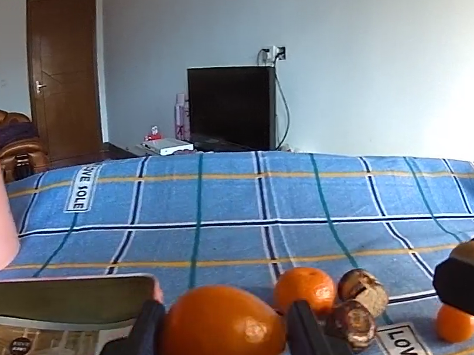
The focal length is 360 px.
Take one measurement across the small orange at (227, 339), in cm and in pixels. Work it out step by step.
Real size ≈ 3.8 cm
Endpoints: (164, 325), (282, 352)
Size in the image = sqrt((282 - 164)^2 + (352 - 325)^2) = 121 px
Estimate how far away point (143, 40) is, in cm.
299.0
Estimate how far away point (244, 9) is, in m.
1.826
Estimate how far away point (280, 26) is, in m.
1.654
